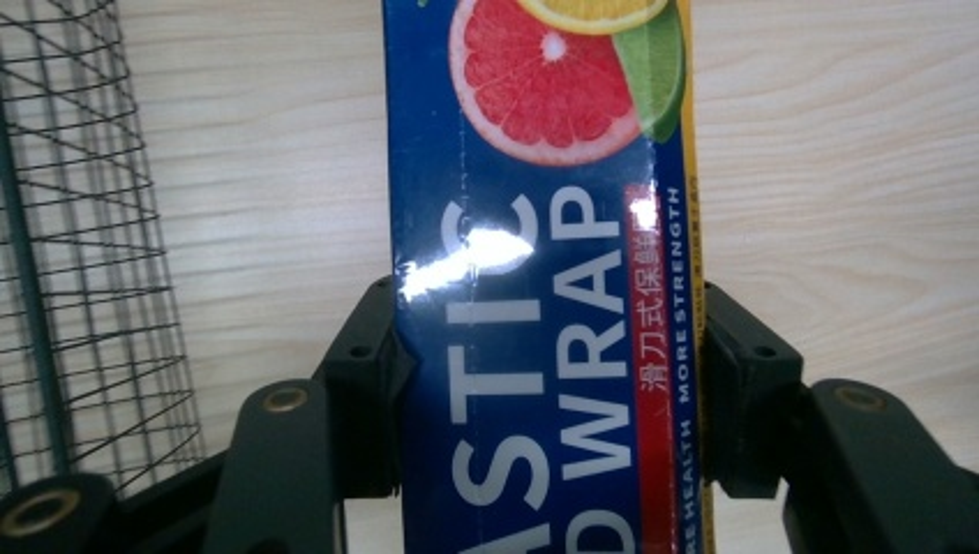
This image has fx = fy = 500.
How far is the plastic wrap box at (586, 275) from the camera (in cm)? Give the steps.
Actual size ~ 4.8 cm
Endpoints: (392, 282), (697, 271)
Apparent size = sqrt((697 - 392)**2 + (282 - 271)**2) = 305 px
Distance = focal length * actual size / apparent size = 500 * 4.8 / 305 = 7.9 cm
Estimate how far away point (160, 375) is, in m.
0.22
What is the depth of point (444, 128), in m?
0.08
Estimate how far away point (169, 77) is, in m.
0.22
